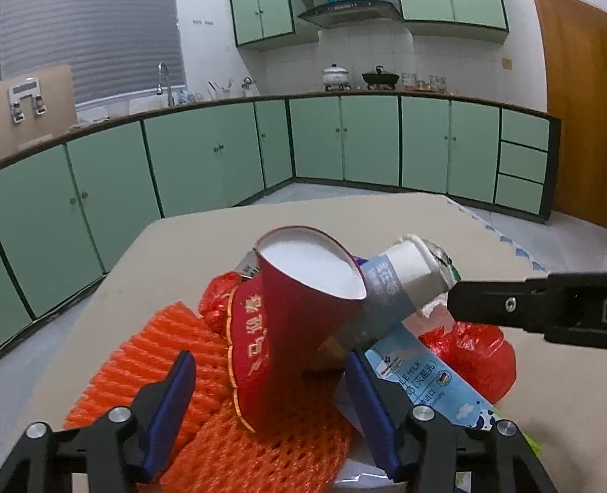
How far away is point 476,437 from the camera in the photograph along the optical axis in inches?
2.51

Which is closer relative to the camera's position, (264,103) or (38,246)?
(38,246)

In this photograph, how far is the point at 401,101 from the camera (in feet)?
6.25

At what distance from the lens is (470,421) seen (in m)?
0.12

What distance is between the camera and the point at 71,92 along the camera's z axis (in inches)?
42.51

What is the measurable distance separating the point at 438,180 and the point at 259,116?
4.519 feet

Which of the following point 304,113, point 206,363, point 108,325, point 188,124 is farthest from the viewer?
point 304,113

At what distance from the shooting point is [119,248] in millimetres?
1337

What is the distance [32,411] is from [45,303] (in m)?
1.27

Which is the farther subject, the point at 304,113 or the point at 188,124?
the point at 304,113

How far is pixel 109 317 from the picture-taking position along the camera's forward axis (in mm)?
267

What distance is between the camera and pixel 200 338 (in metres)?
0.16

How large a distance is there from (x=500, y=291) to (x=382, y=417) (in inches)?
2.78

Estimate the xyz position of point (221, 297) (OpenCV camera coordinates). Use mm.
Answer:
(-58, 36, 208)

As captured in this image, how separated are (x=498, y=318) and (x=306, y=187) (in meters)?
2.43

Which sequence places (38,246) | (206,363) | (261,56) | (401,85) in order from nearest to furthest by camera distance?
1. (206,363)
2. (38,246)
3. (401,85)
4. (261,56)

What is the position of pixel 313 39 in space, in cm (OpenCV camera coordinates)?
(14.9, -195.3, 236.3)

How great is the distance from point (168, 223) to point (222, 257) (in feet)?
0.64

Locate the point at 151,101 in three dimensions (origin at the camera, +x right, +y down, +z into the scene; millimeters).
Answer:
(-968, -997, 1661)

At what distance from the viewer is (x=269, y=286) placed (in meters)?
0.12

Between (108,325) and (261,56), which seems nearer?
(108,325)

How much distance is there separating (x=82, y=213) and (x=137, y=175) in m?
0.35

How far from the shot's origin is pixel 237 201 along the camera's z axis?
80.77 inches
